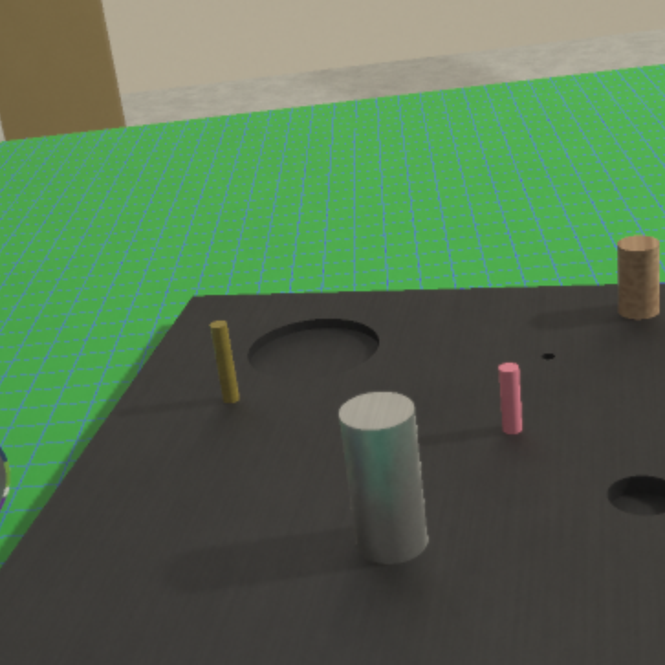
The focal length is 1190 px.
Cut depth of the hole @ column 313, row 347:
4 millimetres
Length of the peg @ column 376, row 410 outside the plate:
38 millimetres
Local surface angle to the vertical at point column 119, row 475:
90°
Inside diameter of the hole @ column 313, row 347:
45 millimetres
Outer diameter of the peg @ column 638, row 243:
13 millimetres
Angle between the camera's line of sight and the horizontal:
25°
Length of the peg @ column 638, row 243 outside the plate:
24 millimetres
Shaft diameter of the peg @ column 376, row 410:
18 millimetres
